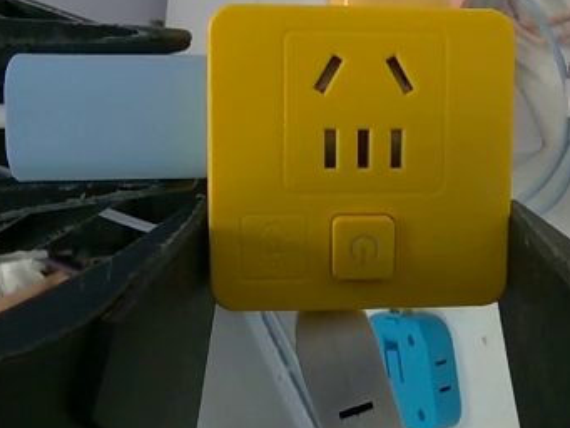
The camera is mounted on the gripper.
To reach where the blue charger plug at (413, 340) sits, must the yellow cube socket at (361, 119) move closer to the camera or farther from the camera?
farther
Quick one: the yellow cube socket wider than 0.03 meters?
yes
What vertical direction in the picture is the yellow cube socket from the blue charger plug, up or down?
up
